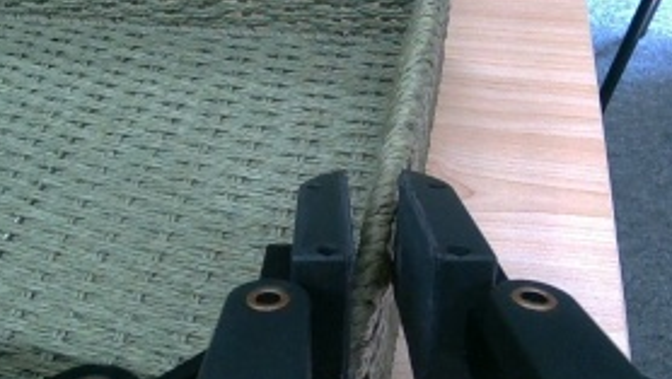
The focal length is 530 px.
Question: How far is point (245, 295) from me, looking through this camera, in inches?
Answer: around 2.9in

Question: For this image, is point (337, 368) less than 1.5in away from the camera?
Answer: no

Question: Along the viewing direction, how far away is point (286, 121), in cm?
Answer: around 27.7cm

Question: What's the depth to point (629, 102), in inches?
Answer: around 42.7in

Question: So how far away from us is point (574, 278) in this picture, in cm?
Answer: around 22.5cm

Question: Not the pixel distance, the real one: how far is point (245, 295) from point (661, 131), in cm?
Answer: around 116.5cm

